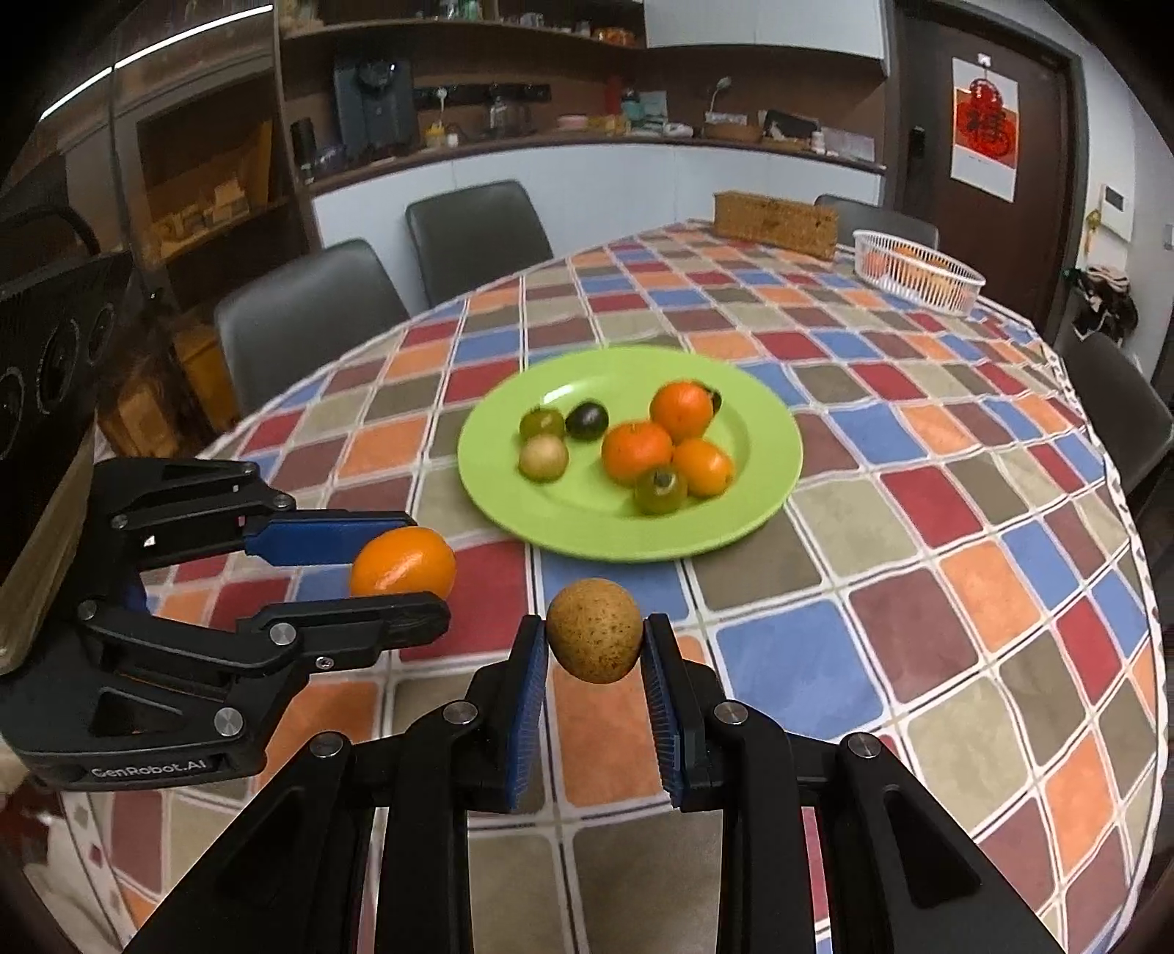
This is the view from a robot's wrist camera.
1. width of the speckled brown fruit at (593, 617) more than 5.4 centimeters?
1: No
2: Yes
1: No
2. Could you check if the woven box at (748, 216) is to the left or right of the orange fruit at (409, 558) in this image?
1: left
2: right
2: right
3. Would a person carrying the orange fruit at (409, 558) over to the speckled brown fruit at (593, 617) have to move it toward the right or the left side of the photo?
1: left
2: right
2: right
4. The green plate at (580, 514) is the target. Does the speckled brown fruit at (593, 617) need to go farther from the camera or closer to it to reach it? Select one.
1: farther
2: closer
1: farther
